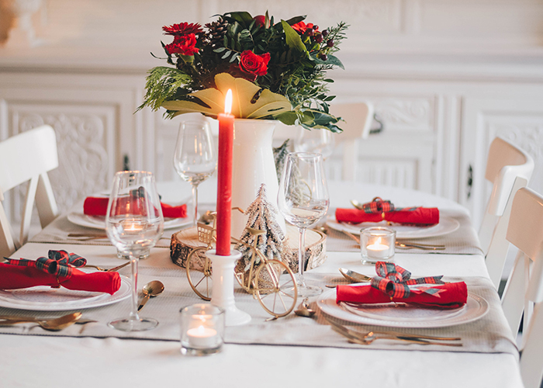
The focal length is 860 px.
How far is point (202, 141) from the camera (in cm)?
187.0
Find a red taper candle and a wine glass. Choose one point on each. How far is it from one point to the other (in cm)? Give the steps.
Red taper candle: pixel (224, 179), depth ≈ 129.5 cm
Wine glass: pixel (133, 231), depth ≈ 128.7 cm
Offset in the image plane ≈ 15.7 cm
Depth offset = 129.5 − 128.7 = 0.8 cm
Straight-line distance = √(offset in the image plane² + depth offset²) = √(15.7² + 0.8²) = 15.7 cm
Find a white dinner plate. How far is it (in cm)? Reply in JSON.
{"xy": [403, 313], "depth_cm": 137.1}
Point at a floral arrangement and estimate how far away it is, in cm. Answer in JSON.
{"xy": [249, 69], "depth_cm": 152.5}
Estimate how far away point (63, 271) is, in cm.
141.2
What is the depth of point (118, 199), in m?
1.293
